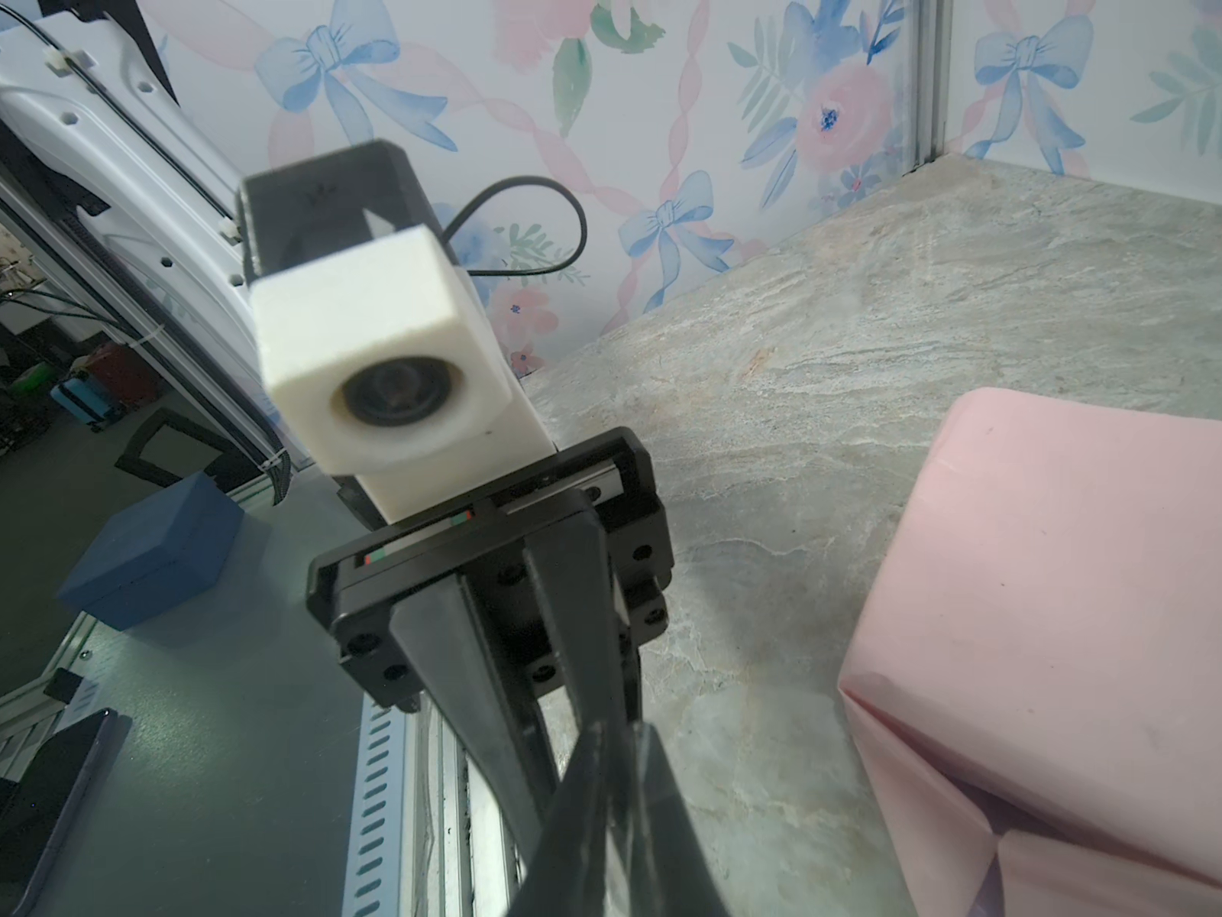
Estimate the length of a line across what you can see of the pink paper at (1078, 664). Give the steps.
True size: about 19.8 cm
Opposite edges: (1076, 404), (1081, 848)
Apparent size = sqrt((1081 - 1076)^2 + (848 - 404)^2) = 444 px
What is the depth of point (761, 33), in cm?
62.1
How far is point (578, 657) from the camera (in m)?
0.113
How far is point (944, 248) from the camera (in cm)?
55.4
